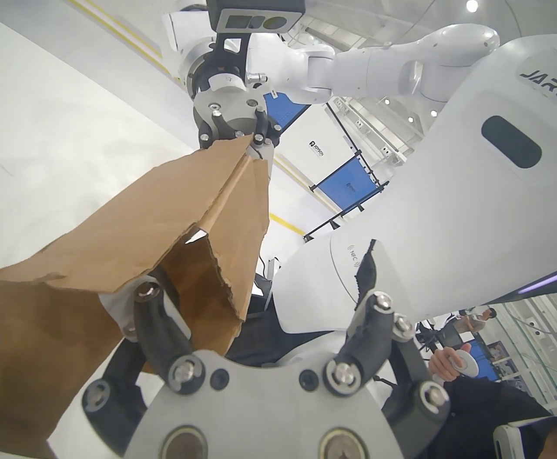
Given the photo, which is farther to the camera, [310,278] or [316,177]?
[316,177]

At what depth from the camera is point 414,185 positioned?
0.934ft

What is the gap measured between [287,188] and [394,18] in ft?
14.312

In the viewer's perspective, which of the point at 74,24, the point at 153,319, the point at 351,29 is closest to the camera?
the point at 153,319

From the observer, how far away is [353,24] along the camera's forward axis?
14.580ft

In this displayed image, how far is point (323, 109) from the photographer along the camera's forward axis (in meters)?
3.095

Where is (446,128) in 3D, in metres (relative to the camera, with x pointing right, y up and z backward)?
(0.225, 0.131, -0.244)

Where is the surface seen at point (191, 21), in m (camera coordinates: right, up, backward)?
(-0.089, 0.251, -0.229)

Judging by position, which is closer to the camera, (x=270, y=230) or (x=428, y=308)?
(x=428, y=308)

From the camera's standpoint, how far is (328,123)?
127.68 inches

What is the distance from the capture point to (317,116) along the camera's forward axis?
3153 millimetres

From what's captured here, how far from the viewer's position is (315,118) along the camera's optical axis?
3163 millimetres

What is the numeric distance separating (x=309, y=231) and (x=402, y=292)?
9.035 feet

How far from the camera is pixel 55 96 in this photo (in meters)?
0.340

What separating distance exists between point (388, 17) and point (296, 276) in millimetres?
6193

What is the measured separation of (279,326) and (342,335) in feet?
1.321

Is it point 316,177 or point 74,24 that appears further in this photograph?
point 316,177

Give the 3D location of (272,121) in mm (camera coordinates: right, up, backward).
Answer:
(6, 114, -210)

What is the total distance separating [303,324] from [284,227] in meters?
1.925

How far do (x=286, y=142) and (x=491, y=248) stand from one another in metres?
3.546

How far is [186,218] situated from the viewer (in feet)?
0.295

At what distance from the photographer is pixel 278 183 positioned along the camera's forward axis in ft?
9.577

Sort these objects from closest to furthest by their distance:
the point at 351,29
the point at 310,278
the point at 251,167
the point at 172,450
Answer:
the point at 172,450 < the point at 251,167 < the point at 310,278 < the point at 351,29
